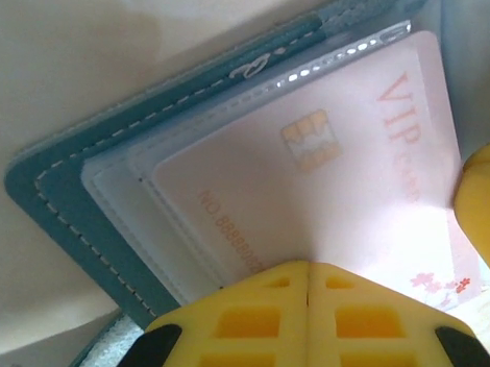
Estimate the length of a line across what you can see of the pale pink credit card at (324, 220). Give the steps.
True size ≈ 5.6 cm
Opposite edges: (221, 269), (458, 157)
Size in pixels = √((458 − 221)² + (269 − 157)²) = 262 px
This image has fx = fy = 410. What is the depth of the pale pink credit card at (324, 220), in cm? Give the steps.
Distance = focal length × true size ÷ size in pixels = 410 × 5.6 ÷ 262 = 8.8 cm
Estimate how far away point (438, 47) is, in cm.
7.7
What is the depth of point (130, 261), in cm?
7.8
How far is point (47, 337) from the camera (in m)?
0.081
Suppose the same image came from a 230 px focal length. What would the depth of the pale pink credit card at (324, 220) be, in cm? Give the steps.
Distance = focal length × true size ÷ size in pixels = 230 × 5.6 ÷ 262 = 4.9 cm
